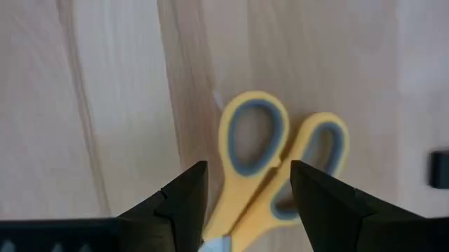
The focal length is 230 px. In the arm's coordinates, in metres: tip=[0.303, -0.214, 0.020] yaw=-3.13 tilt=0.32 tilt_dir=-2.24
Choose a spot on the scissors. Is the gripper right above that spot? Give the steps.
Scissors: at (270, 164)
Spot straight below the gripper: (235, 156)
Gap right in the image ≈ 0.021 m
Gap up in the image ≈ -0.005 m
Image right, in the arm's axes = (cos(yaw), sin(yaw)) = (cos(-3.13), sin(-3.13)) = (-1.000, -0.012)
Image up, in the arm's axes = (-sin(yaw), cos(yaw)) = (0.012, -1.000)
Move = gap right * image right + gap up * image up = 0.021 * (-1.000, -0.012) + (-0.005) * (0.012, -1.000) = (-0.021, 0.005) m
Goal = tip + move = (0.303, -0.214) + (-0.021, 0.005) = (0.282, -0.209) m
Length of the move = sqrt((-0.021)^2 + 0.005^2) = 0.022 m
Lined up (within 0.02 m)? 0.022 >= 0.02, so no
